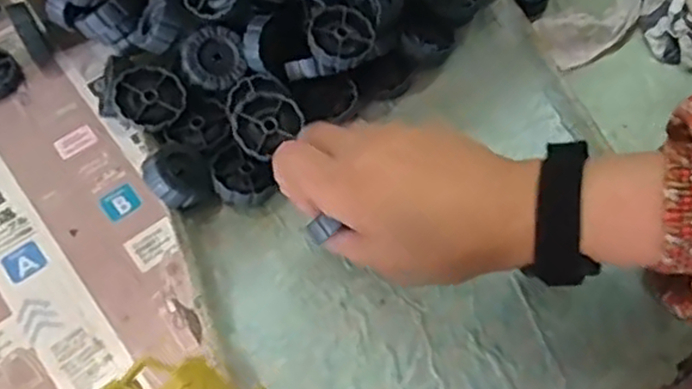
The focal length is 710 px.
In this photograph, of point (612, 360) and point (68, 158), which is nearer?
point (612, 360)

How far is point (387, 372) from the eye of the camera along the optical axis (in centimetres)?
39.6

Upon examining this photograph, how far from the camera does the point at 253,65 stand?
0.45 meters

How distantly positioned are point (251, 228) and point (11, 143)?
16.8cm

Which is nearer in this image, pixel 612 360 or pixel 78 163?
pixel 612 360

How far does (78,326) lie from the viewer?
0.43 metres

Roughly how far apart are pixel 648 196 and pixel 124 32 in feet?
1.13

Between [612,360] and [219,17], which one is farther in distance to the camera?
[219,17]

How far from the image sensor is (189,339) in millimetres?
425

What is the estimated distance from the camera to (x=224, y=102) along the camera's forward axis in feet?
1.54

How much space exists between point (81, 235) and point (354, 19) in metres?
0.21

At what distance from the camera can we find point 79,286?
1.462 ft

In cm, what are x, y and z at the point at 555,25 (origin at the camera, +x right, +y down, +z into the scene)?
(14.6, -11.8, 46.9)

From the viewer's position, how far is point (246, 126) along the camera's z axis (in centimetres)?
43.2

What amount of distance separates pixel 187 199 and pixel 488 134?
7.61 inches

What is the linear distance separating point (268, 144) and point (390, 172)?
0.11 metres

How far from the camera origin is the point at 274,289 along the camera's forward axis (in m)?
0.42

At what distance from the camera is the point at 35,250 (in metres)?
0.46

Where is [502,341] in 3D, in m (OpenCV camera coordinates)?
(0.090, 0.083, 0.396)

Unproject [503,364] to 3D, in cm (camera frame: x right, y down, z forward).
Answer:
(8.9, 9.5, 38.9)

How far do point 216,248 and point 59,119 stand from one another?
148mm
